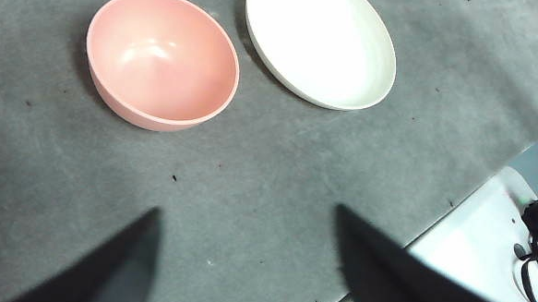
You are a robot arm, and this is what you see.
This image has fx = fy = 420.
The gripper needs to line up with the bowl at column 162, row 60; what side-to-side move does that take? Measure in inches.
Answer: Left by 3.1 inches.
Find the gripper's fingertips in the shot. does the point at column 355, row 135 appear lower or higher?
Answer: Higher.
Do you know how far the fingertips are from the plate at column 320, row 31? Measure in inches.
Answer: 16.3 inches.
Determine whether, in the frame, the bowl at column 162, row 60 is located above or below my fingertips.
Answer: Above.
